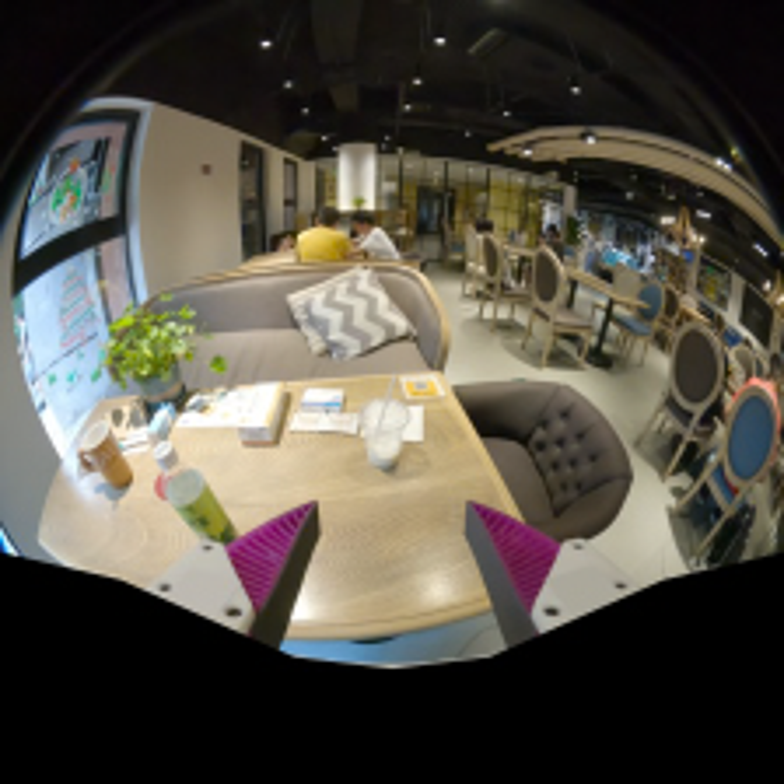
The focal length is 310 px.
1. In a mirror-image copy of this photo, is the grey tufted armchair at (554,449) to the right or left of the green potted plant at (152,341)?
Left
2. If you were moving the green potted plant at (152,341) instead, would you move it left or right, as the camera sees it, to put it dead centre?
Right
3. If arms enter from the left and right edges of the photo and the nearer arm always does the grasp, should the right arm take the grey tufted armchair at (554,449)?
Yes
